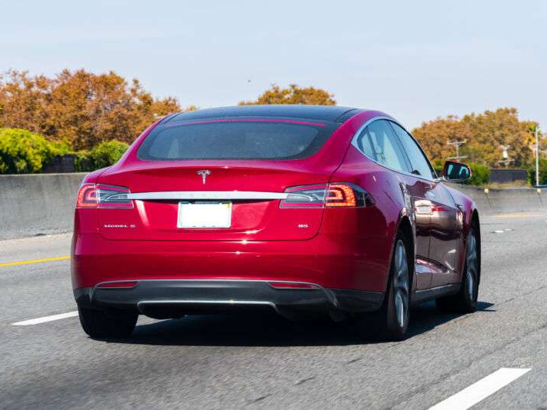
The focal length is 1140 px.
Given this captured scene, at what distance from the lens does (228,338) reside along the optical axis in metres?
7.50

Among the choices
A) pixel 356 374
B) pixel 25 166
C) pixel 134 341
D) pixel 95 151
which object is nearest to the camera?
pixel 356 374

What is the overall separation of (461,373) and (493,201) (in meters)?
29.8

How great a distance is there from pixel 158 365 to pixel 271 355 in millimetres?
726

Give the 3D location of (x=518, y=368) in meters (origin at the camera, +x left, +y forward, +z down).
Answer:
(-1.35, 6.27, 0.90)

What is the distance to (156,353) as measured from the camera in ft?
22.6

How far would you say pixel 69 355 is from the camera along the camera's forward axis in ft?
22.4

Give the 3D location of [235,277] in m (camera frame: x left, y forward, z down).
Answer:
(0.22, 6.48, 0.41)

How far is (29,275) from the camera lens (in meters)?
12.4

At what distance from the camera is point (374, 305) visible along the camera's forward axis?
6882 millimetres

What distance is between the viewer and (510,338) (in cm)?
750

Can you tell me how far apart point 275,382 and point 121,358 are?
1263mm

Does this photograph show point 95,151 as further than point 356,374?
Yes

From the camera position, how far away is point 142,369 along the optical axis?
6.27 m

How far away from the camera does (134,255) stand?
6638 mm

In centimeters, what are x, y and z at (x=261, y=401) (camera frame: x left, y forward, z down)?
(5, 532, 92)

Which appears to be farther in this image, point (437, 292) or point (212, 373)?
point (437, 292)

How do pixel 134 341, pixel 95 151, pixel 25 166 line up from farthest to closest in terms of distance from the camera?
pixel 95 151, pixel 25 166, pixel 134 341

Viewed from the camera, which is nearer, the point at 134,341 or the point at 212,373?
the point at 212,373

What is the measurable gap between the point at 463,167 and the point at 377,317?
266 cm

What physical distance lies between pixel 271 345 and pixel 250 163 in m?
1.25

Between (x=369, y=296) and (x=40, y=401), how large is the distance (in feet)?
7.36

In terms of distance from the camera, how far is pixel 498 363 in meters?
6.47
